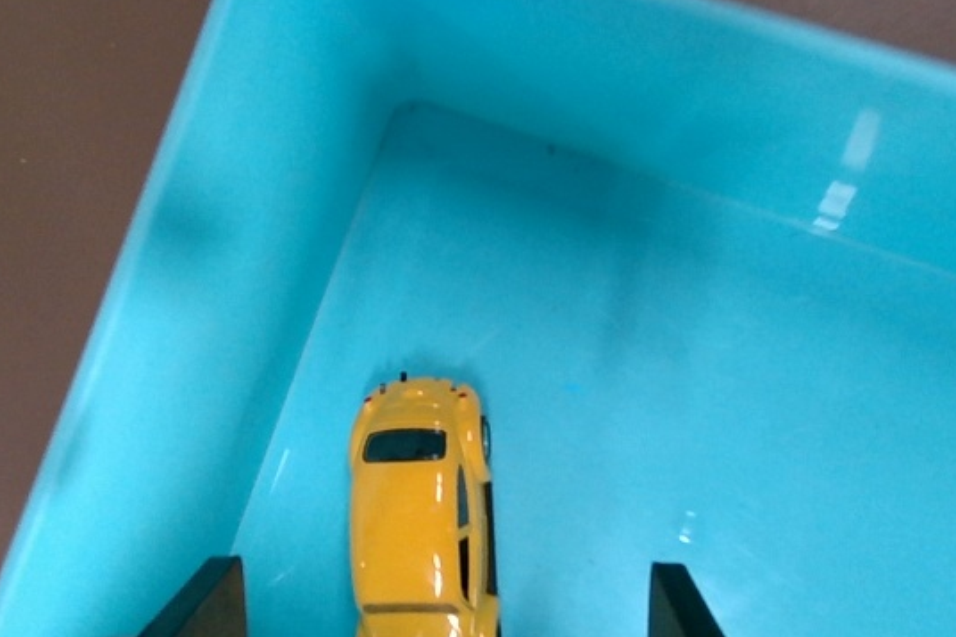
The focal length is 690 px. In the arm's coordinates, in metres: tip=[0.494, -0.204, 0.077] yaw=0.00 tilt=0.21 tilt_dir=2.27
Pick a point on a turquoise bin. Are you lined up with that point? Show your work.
Turquoise bin: at (733, 256)
Spot straight below the gripper: (489, 517)
Gap right in the image ≈ 0.083 m
Gap up in the image ≈ 0.087 m
Image right, in the arm's axes = (cos(yaw), sin(yaw)) = (cos(0.00), sin(0.00)) = (1.000, 0.000)
Image up, in the arm's axes = (-sin(yaw), cos(yaw)) = (0.000, 1.000)
Move = gap right × image right + gap up × image up = 0.083 × (1.000, 0.000) + 0.087 × (0.000, 1.000) = (0.083, 0.087) m
New position = tip + move = (0.494, -0.204) + (0.083, 0.087) = (0.577, -0.117) m
Length of the move = √(0.083² + 0.087²) = 0.120 m
Lined up (within 0.02 m)? 0.120 ≥ 0.02, so no
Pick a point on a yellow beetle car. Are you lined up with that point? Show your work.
Yellow beetle car: at (425, 573)
Spot straight below the gripper: (489, 517)
Gap right in the image ≈ -0.017 m
Gap up in the image ≈ -0.012 m
Image right, in the arm's axes = (cos(yaw), sin(yaw)) = (cos(0.00), sin(0.00)) = (1.000, 0.000)
Image up, in the arm's axes = (-sin(yaw), cos(yaw)) = (0.000, 1.000)
Move = gap right × image right + gap up × image up = -0.017 × (1.000, 0.000) + (-0.012) × (0.000, 1.000) = (-0.017, -0.012) m
New position = tip + move = (0.494, -0.204) + (-0.017, -0.012) = (0.477, -0.216) m
Length of the move = √((-0.017)² + (-0.012)²) = 0.021 m
Lined up (within 0.02 m)? 0.021 ≥ 0.02, so no
